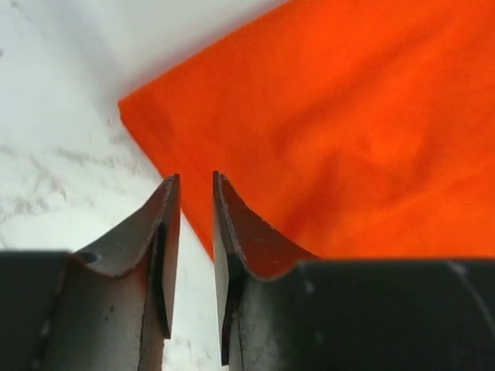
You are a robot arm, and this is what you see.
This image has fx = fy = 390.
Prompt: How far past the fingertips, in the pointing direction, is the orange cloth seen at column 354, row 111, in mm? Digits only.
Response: 52

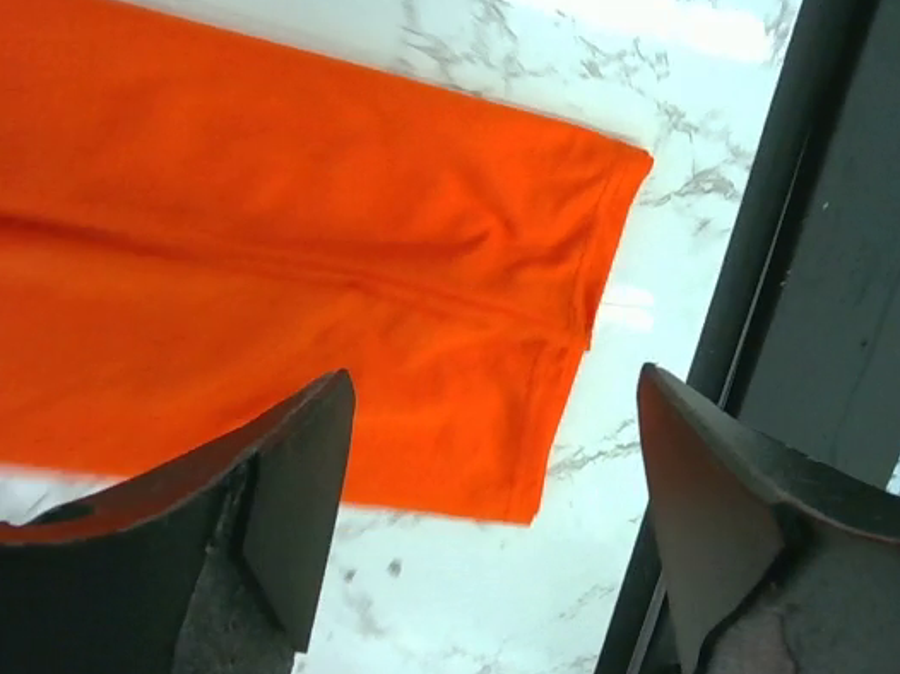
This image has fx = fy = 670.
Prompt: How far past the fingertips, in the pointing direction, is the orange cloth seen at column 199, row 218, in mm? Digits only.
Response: 132

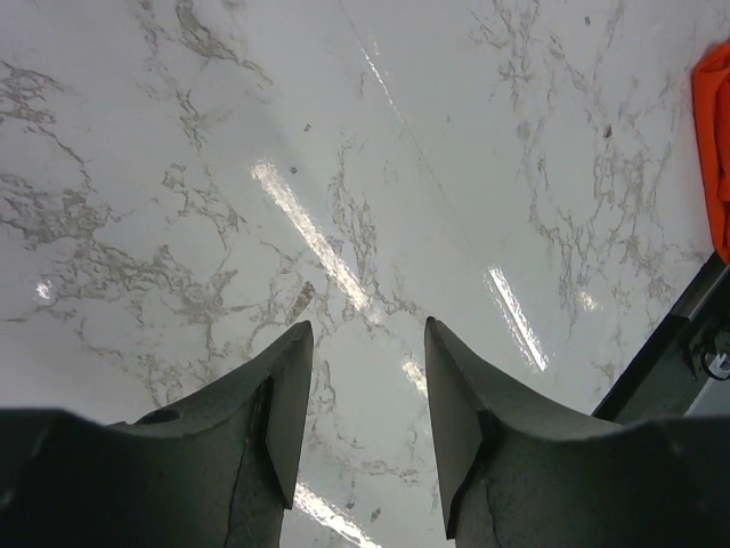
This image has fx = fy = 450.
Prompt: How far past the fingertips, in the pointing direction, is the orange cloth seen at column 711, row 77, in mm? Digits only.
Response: 305

